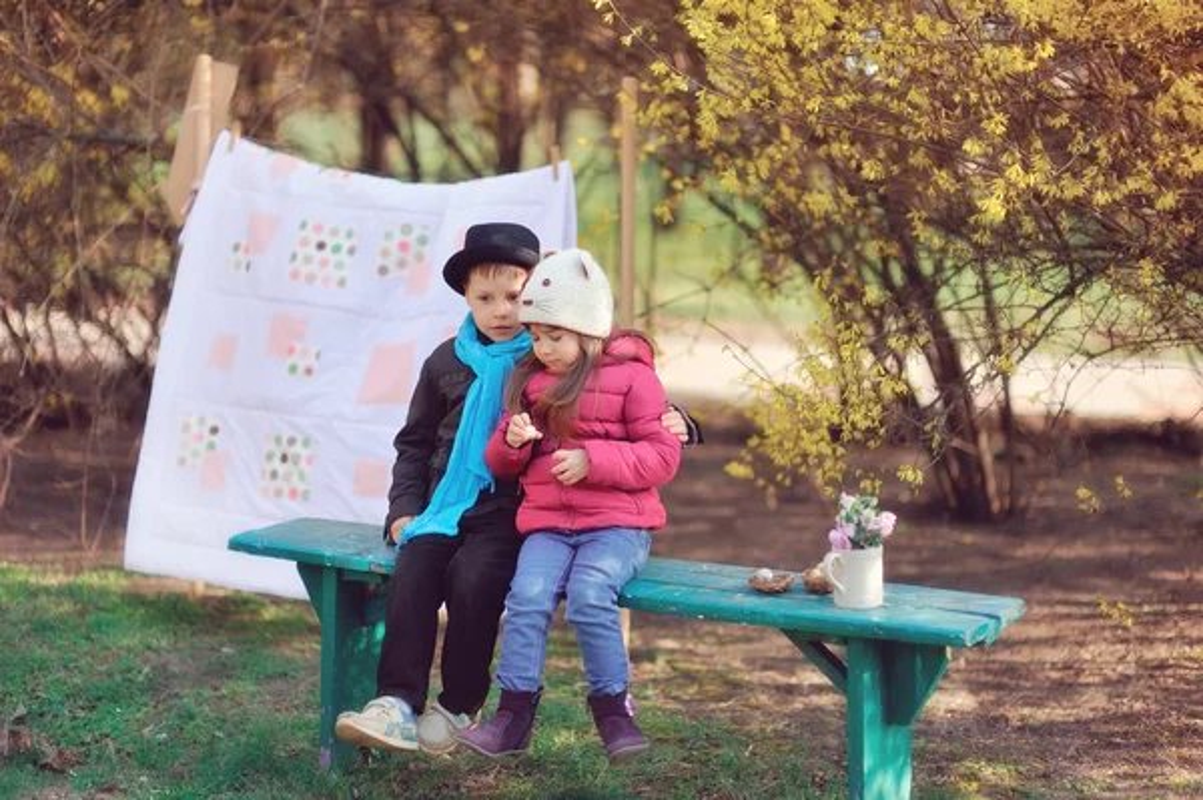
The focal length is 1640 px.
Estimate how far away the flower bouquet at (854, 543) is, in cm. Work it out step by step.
Edges: (866, 496), (849, 608)
Actual size ≈ 23.5 cm
Apparent size = sqrt((866 - 849)^2 + (608 - 496)^2) = 113 px
Distance = focal length * actual size / apparent size = 1640 * 23.5 / 113 = 341.1 cm
